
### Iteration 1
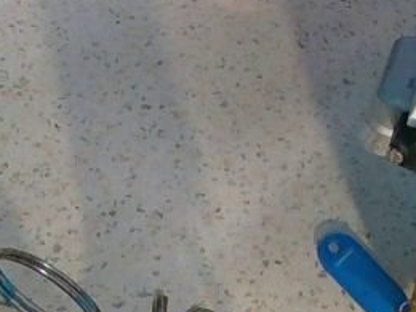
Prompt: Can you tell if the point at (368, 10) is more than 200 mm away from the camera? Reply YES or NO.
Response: YES


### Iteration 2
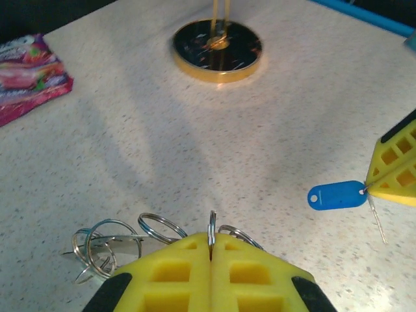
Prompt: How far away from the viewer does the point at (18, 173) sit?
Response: 301 mm

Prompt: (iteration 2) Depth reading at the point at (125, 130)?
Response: 344 mm

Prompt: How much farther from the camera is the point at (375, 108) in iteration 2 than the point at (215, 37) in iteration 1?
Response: 55 mm

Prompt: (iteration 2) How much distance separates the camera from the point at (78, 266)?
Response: 250 mm

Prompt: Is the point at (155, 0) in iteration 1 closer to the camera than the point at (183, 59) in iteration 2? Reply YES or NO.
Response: YES

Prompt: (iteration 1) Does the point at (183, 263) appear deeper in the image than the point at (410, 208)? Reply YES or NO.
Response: NO

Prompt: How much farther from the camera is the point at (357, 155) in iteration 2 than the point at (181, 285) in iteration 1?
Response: 72 mm

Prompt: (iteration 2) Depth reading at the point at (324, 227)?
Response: 284 mm

